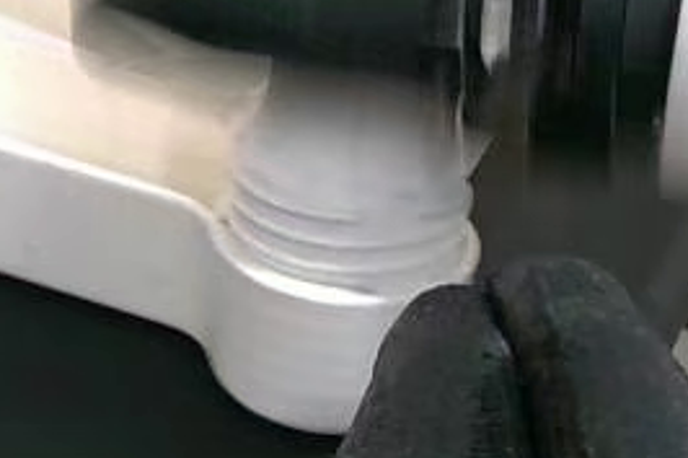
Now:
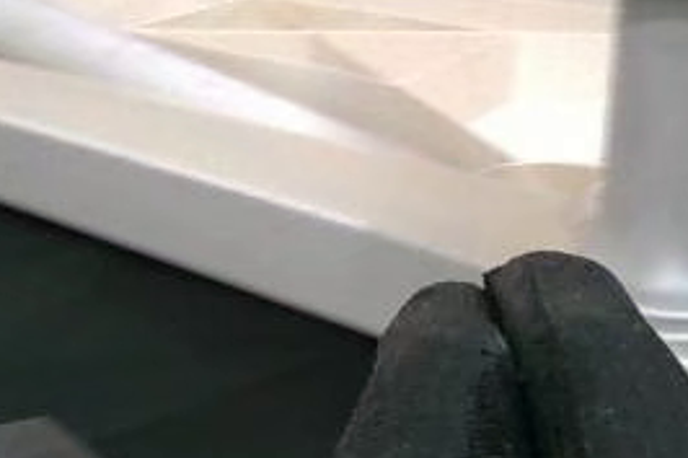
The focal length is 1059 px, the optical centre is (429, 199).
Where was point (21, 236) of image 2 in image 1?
out of view
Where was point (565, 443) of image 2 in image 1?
on the gripper
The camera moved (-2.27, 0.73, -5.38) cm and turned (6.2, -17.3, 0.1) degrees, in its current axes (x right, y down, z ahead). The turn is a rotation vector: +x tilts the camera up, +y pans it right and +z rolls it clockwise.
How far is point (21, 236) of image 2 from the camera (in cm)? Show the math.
Match in image 1: out of view, so can't triangulate
Depth by eye ≈ 39.8 cm
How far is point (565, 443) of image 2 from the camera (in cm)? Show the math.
Match in image 1: it moves with the camera, so can't triangulate
Depth by eye ≈ 7.0 cm
